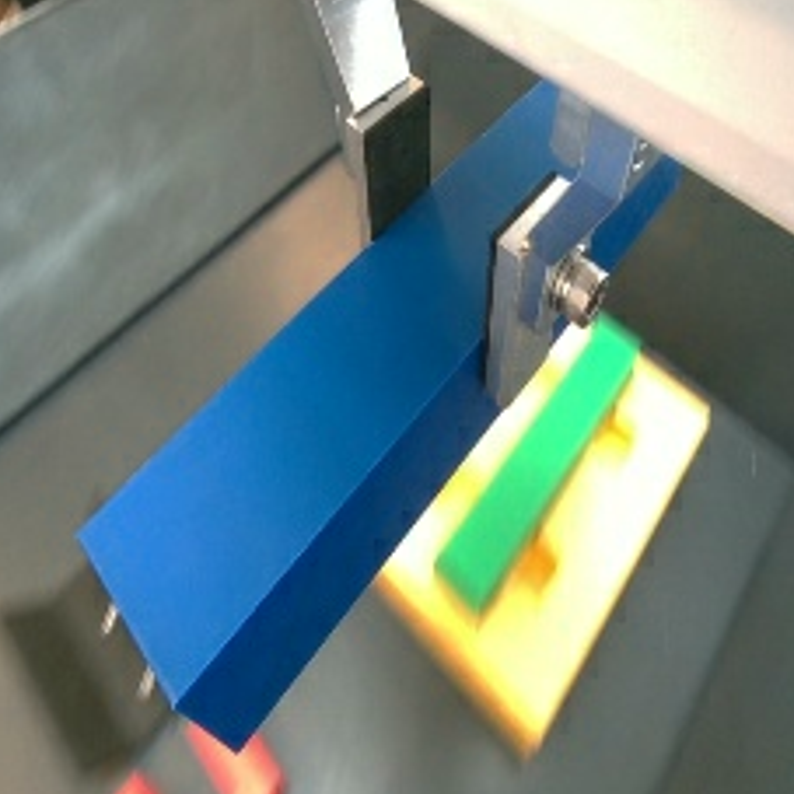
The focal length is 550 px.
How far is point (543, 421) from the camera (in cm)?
38.6
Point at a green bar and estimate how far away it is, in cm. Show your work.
Location: (477, 554)
Edge pixels: (458, 588), (621, 327)
Apparent size = sqrt((621 - 458)^2 + (588 - 327)^2) = 308 px
Real size ≈ 20.3 cm
Distance from the camera = focal length * real size / apparent size = 550 * 20.3 / 308 = 36.2 cm
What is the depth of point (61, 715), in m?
0.353
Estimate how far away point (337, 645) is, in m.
0.401
